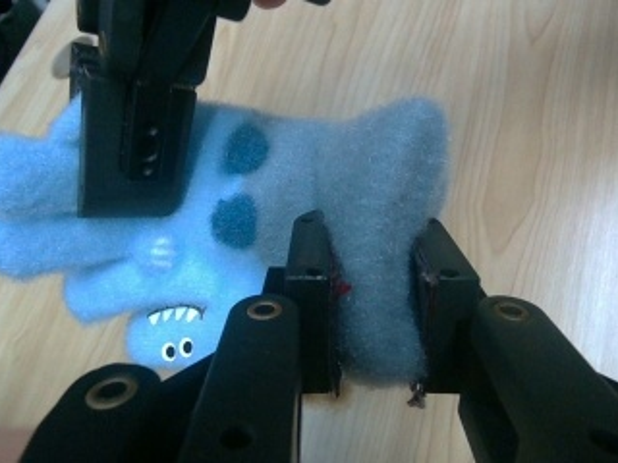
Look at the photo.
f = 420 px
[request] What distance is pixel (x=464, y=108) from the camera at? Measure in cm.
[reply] 23.1cm.
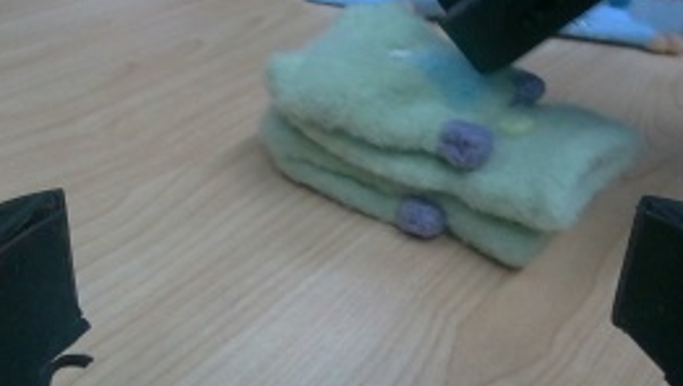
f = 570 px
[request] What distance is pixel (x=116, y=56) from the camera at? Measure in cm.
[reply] 29.6cm.
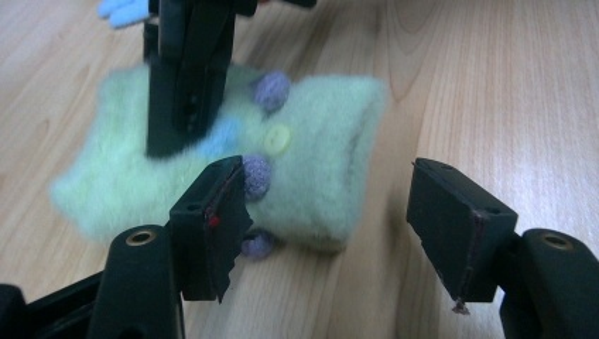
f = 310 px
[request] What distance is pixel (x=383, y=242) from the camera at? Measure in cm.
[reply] 11.2cm.
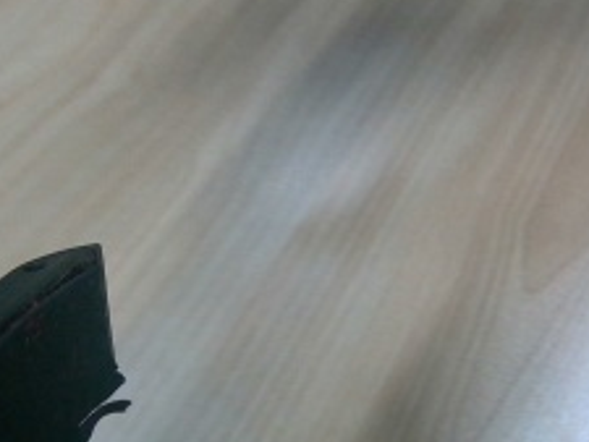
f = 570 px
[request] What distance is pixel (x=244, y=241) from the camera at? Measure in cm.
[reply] 20.2cm.
